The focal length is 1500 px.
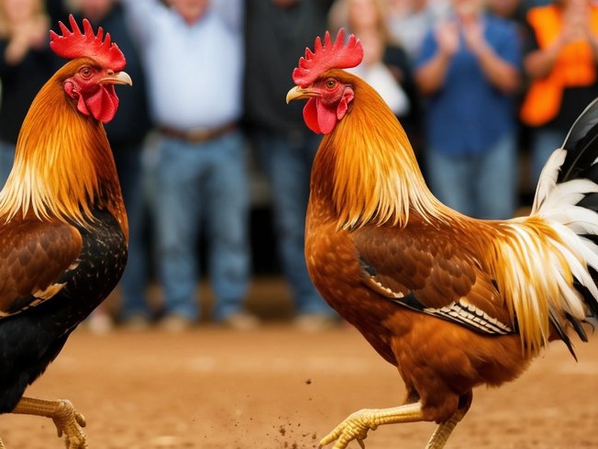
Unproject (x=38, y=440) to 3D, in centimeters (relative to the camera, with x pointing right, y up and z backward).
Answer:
(-136, -113, -779)

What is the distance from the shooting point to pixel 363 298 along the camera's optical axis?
5926 millimetres

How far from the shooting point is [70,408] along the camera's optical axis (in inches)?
240

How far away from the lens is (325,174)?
6148 millimetres

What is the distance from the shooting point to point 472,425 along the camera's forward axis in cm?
806

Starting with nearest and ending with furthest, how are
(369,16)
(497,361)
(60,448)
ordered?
1. (497,361)
2. (60,448)
3. (369,16)

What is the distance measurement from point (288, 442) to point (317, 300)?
4630mm

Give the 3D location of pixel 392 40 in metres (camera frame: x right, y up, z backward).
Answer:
(0.74, 1.46, -12.02)

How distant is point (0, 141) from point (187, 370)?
2820mm

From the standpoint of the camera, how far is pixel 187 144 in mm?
11984

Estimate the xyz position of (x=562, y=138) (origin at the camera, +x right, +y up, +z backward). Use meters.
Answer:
(2.02, 0.66, -11.66)

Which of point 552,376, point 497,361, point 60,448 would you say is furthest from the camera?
point 552,376

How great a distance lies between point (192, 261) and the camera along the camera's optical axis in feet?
40.3

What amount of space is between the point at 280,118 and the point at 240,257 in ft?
3.85

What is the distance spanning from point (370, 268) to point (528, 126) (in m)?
6.58

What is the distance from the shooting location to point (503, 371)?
6.00 m

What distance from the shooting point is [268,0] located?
12.2 m

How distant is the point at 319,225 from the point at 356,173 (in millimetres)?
259

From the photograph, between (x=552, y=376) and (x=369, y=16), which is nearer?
(x=552, y=376)

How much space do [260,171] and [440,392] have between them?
25.2ft

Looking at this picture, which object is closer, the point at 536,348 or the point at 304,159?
the point at 536,348

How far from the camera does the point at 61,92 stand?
20.1ft

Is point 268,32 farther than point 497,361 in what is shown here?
Yes
